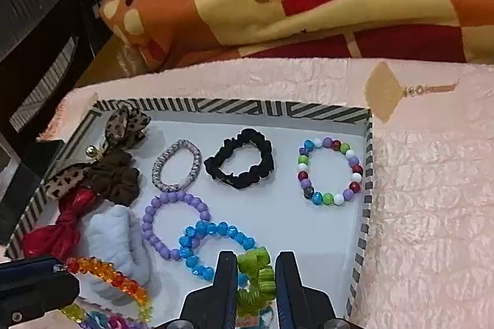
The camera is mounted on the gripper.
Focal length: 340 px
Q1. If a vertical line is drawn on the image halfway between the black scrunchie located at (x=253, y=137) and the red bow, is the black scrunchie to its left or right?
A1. Right

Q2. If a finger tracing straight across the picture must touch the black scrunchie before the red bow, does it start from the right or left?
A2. Right

